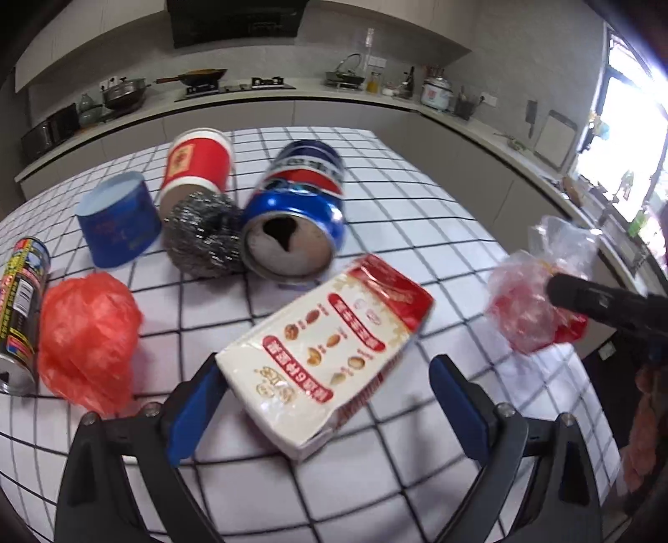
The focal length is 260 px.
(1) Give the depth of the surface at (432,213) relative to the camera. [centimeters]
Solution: 25.4
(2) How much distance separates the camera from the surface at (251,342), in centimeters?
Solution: 9.6
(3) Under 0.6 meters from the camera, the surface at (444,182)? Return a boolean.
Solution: false
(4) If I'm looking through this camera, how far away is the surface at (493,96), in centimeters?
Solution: 119.6
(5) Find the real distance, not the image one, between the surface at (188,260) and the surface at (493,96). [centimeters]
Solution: 219.3
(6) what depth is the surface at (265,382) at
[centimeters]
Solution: 8.7
